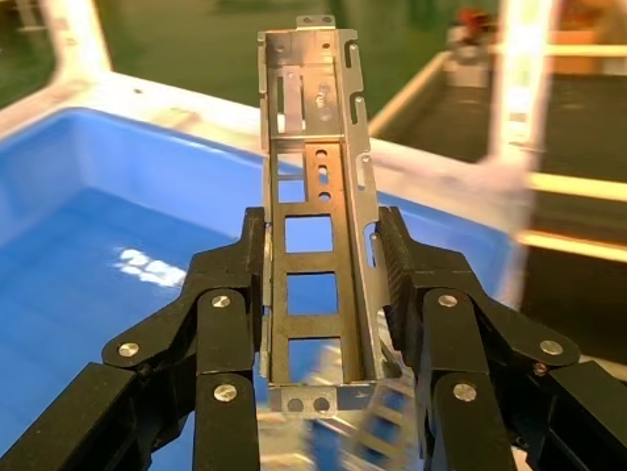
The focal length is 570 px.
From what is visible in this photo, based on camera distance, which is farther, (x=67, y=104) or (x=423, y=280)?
(x=67, y=104)

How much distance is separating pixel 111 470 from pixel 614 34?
1698mm

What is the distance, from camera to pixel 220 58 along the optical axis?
4.11m

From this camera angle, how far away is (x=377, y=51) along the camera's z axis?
411.0 cm

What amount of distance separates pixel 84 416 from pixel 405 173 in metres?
0.47

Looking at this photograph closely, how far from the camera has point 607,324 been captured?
4.148 ft

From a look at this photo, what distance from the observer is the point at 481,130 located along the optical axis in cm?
130.7

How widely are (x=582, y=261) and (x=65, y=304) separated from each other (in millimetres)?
1350

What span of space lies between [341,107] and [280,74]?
26 mm

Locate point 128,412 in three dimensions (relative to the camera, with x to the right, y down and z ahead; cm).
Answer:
(-3.3, 3.1, 9.9)

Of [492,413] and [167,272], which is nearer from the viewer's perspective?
[492,413]

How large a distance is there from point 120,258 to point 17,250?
0.254 ft

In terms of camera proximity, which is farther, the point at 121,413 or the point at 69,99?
the point at 69,99

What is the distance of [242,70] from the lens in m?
3.94

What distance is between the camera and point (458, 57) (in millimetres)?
1492

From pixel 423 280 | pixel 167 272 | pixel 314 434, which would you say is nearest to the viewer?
pixel 423 280

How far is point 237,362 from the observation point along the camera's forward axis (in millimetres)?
102

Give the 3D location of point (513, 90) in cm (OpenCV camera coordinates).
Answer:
(15.8, -11.5, 45.7)

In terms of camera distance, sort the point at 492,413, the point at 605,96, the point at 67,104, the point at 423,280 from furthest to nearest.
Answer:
the point at 605,96, the point at 67,104, the point at 423,280, the point at 492,413

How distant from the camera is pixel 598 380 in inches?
3.95

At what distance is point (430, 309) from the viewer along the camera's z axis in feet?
0.39

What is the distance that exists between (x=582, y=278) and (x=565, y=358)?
1418mm

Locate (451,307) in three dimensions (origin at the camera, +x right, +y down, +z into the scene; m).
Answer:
(0.028, 0.015, 0.119)
